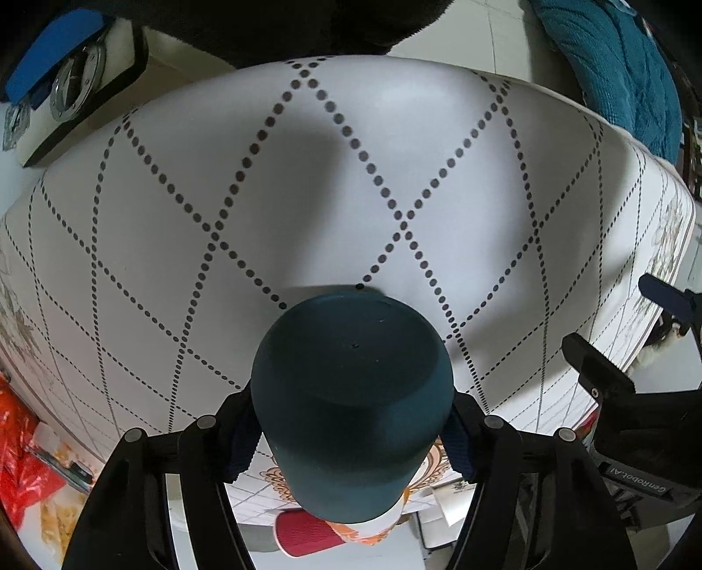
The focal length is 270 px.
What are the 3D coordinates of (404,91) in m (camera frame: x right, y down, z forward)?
(0.018, -0.071, 0.072)

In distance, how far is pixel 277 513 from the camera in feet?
1.148

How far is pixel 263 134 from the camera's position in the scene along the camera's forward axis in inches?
3.02

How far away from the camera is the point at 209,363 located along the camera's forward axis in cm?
13.5

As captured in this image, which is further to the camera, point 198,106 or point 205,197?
point 205,197

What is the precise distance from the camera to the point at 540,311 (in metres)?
0.137

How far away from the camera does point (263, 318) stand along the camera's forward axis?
121 millimetres

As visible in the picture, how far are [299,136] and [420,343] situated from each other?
0.082 m

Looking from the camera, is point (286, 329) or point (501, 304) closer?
point (286, 329)

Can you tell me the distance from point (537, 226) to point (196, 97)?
0.154 metres

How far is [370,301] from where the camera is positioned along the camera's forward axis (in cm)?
10.6

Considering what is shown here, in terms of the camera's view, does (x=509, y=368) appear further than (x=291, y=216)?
Yes

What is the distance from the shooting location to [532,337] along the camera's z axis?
0.149 meters

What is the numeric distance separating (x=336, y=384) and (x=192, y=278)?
0.080 m

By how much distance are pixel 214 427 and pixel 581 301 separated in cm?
21.6

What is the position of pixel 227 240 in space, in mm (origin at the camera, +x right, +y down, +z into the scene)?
(-48, -23, 98)

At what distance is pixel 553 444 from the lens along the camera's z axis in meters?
0.061

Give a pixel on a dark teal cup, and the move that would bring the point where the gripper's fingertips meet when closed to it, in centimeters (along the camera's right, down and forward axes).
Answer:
(351,407), offset (-0.1, -0.7, -6.0)

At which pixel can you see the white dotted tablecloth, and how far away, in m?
(306, 197), 0.092 m
